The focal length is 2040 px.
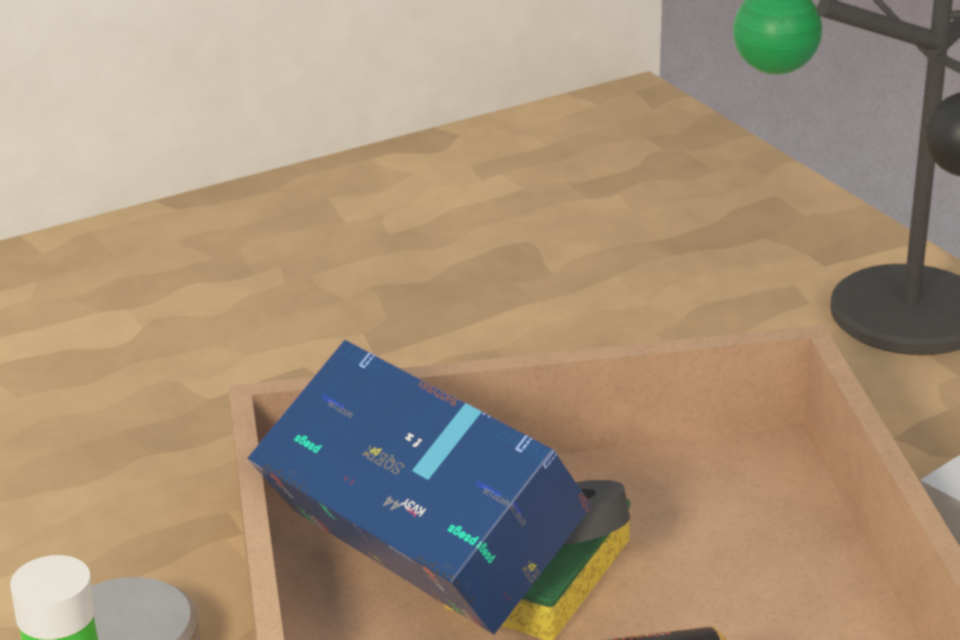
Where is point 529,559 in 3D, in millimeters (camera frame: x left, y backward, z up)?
(-28, -1162, -136)

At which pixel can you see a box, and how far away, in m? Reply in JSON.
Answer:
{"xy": [422, 484], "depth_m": 1.162}

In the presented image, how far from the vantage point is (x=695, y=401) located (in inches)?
54.09

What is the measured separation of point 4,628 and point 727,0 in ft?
9.343

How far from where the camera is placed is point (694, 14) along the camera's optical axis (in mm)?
3805

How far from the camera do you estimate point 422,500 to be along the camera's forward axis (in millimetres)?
1155

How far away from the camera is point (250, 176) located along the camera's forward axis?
5.743 feet

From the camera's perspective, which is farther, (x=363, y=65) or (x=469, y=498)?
(x=363, y=65)

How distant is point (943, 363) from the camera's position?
1473 mm

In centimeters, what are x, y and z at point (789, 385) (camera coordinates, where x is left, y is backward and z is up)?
(-20.9, -138.0, -4.4)

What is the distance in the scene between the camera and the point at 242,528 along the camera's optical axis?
131.5 cm

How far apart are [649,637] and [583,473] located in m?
0.267

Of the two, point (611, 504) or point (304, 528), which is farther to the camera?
point (304, 528)

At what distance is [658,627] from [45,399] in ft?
1.616

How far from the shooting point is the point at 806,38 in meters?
1.513

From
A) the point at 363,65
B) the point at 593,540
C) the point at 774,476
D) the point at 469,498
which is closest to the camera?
the point at 469,498

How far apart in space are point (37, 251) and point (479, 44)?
0.439 m

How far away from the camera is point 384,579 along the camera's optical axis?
126.2 cm
